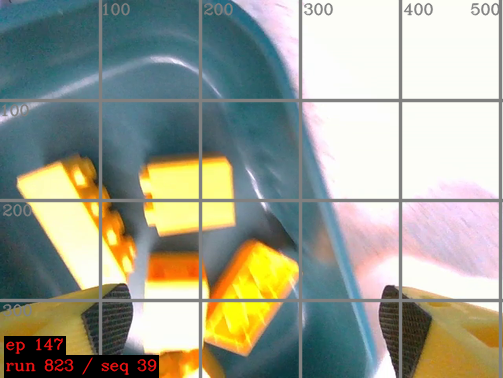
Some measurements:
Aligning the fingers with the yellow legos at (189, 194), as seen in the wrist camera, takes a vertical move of 3 millimeters up.
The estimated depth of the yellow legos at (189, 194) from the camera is 148 millimeters.
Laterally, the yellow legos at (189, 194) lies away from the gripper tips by 33 millimeters to the left.
